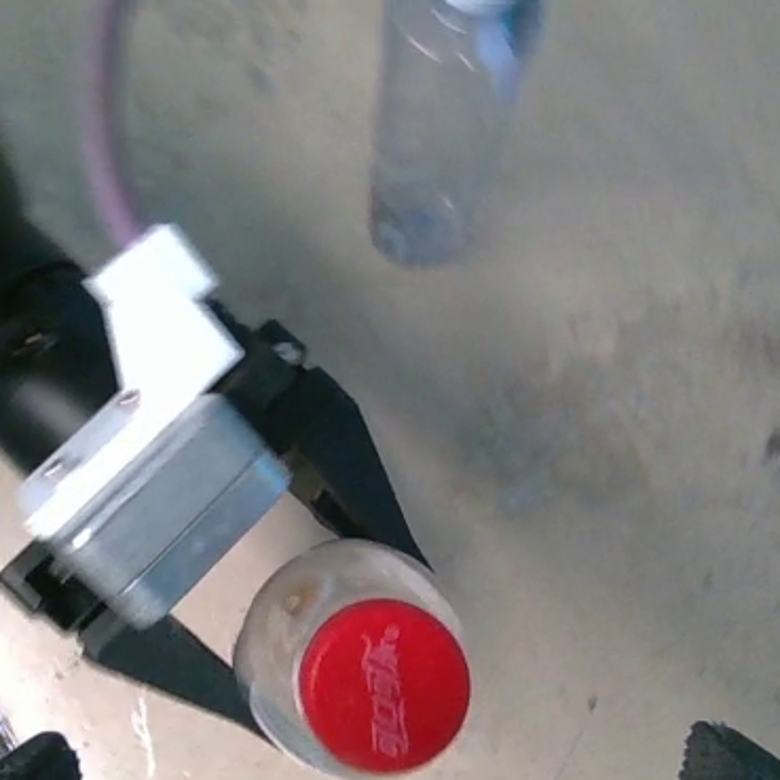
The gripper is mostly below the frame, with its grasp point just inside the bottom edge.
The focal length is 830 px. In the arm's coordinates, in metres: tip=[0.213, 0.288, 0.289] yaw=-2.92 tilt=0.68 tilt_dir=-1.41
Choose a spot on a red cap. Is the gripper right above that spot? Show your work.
Red cap: at (383, 688)
Going straight down, the gripper lands at: (372, 736)
Offset right in the image ≈ 0.003 m
Offset up in the image ≈ 0.008 m
Image right, in the arm's axes = (cos(yaw), sin(yaw)) = (cos(-2.92), sin(-2.92)) = (-0.976, -0.220)
Image up, in the arm's axes = (-sin(yaw), cos(yaw)) = (0.220, -0.976)
Move = offset right × image right + offset up × image up = 0.003 × (-0.976, -0.220) + 0.008 × (0.220, -0.976) = (-0.001, -0.008) m
Target = tip + move = (0.213, 0.288) + (-0.001, -0.008) = (0.212, 0.280) m
Distance to move = √((-0.001)² + (-0.008)²) = 0.008 m
Lined up (within 0.02 m)? 0.008 < 0.02, so yes
